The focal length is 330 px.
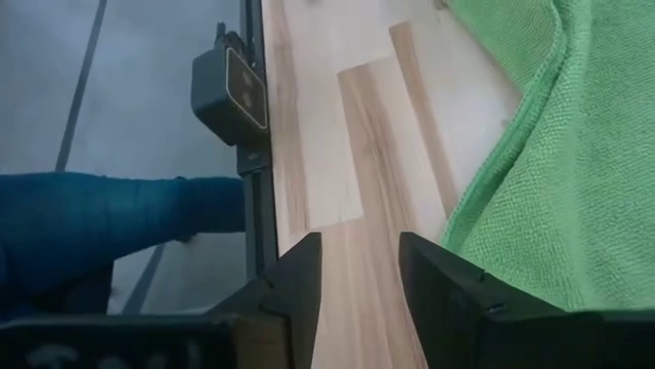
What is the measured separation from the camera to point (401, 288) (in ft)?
0.551

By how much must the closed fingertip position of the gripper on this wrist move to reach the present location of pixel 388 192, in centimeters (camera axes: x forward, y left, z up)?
(8.1, -2.3, 1.5)

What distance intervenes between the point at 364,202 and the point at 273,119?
0.307 ft

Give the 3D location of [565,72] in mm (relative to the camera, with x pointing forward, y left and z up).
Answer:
(179, -128, 62)

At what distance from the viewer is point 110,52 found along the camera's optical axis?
5.708 ft

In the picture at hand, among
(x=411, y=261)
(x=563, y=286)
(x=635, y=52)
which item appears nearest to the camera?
(x=411, y=261)

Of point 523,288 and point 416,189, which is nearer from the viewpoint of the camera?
point 523,288

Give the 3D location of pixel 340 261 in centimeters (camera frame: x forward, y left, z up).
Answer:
(18.3, -0.6, -4.1)

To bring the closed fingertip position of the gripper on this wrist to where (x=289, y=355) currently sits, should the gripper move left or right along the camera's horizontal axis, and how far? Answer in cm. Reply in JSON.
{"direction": "left", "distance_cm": 1.8}

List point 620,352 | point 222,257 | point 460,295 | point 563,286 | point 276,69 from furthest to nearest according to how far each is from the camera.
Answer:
point 222,257, point 276,69, point 563,286, point 460,295, point 620,352

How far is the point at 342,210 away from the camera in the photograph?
0.194 meters

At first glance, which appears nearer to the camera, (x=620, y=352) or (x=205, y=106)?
(x=620, y=352)

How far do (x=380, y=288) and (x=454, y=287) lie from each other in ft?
0.349

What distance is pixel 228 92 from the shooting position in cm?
18.6

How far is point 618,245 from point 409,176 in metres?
0.099

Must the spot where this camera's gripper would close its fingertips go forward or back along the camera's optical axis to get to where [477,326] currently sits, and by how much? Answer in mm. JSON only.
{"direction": "back", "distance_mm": 48}

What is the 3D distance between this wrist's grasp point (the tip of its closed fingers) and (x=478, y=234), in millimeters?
85

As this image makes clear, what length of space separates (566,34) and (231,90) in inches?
7.69

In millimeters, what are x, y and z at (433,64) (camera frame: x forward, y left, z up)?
(215, -68, 79)

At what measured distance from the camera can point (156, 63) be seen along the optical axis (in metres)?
1.580

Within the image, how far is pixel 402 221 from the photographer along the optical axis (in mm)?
181

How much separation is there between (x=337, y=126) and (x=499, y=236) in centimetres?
11.5

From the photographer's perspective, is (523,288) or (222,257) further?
(222,257)

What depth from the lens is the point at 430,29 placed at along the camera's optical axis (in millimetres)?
226

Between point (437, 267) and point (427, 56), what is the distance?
0.587 ft

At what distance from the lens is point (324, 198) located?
0.200m

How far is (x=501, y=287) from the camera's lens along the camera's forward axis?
0.225 feet
